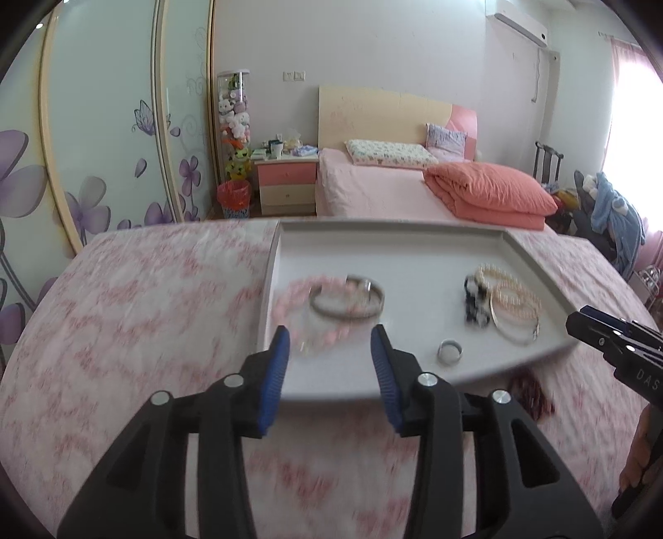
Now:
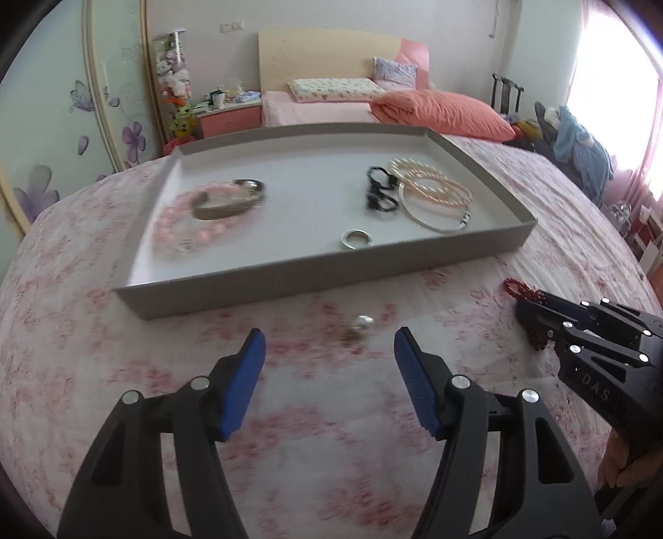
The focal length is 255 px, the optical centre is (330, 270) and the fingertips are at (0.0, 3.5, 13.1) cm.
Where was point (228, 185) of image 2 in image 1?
[343, 284]
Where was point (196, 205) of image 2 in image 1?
[311, 298]
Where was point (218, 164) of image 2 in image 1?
[321, 251]
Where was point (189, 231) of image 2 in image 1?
[310, 329]
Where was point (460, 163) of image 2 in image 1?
[530, 269]
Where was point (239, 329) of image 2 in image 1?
[373, 431]
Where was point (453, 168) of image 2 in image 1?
[523, 273]
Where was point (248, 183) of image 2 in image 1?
[365, 285]
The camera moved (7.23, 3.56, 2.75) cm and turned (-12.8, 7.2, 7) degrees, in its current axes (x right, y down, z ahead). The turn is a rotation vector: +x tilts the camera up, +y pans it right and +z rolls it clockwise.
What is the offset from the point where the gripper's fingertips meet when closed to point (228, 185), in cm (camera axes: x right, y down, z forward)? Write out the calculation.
Same point in image 1: (343, 284)
Lens distortion: too large to triangulate
Depth: about 21.0 cm
Right of the camera: about -9.2 cm
Down from the camera: about -7.8 cm
From the fingertips = (right, down, depth) - fingertips = (-9.2, -7.8, 21.0) - (0.0, 3.5, 13.1) = (-9.2, -11.3, 7.9) cm
Is that point where the fingertips would close? no
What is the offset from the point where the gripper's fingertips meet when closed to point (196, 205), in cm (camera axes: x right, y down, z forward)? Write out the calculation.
Same point in image 1: (311, 298)
Lens distortion: too large to triangulate
Depth: about 19.1 cm
Right of the camera: about -11.4 cm
Down from the camera: about -5.6 cm
From the fingertips = (right, down, depth) - fingertips = (-11.4, -5.6, 19.1) - (0.0, 3.5, 13.1) = (-11.4, -9.1, 6.0) cm
Is that point where the fingertips would close? no
